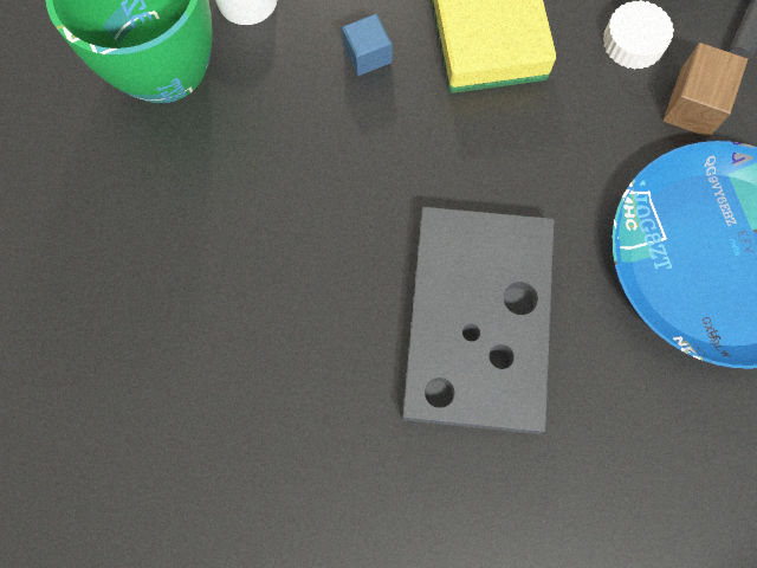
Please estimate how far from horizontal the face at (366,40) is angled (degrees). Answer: 0
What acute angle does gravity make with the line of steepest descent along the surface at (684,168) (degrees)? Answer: 47
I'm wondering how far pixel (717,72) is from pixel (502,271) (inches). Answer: 7
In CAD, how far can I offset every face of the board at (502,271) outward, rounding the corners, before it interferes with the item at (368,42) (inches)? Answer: 4
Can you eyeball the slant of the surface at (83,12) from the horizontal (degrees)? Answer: 82
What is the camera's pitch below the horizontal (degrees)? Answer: 74
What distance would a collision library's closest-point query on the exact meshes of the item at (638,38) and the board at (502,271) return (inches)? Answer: 5
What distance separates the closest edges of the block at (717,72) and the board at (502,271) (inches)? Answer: 4
